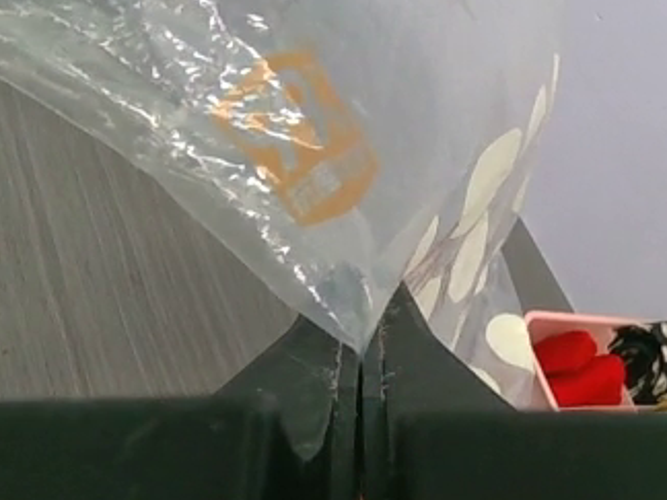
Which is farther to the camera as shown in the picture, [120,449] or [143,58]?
[143,58]

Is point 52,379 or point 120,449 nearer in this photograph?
point 120,449

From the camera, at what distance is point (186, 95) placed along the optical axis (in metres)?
0.112

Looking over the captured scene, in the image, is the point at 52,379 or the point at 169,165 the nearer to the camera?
the point at 169,165

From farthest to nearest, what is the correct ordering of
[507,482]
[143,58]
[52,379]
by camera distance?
[52,379] > [143,58] > [507,482]

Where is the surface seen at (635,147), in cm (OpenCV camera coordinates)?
(26.4, -9.0, 68.7)

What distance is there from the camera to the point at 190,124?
112mm

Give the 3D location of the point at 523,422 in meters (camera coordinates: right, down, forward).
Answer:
(0.008, 0.008, 0.036)

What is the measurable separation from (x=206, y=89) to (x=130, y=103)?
0.45 inches

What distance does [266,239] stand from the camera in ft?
0.367

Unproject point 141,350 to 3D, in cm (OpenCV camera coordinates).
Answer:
(-10.2, 5.3, 44.2)

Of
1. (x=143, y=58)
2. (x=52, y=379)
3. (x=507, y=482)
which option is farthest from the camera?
(x=52, y=379)

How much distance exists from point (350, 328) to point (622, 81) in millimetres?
658

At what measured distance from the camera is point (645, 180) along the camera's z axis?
2.235 feet

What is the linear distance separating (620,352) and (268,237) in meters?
0.526

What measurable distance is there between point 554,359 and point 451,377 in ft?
1.513

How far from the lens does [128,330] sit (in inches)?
17.49

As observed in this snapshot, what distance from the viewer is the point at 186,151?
0.111 m

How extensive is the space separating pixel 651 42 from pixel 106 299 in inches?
19.80

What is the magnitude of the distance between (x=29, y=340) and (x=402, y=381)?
35.3cm

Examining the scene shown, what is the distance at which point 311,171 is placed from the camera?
0.122 metres

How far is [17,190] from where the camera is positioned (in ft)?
1.487

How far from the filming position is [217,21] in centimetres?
11.7
